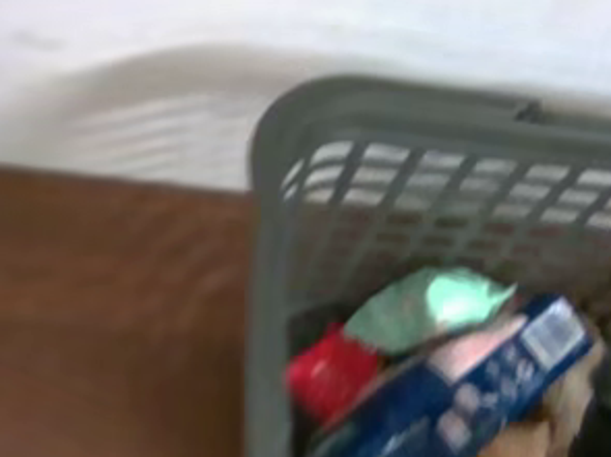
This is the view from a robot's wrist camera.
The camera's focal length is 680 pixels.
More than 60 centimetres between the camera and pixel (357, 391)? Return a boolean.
false

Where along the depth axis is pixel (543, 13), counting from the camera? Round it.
48 centimetres

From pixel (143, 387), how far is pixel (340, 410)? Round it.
16 centimetres

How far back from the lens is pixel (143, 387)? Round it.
55 centimetres

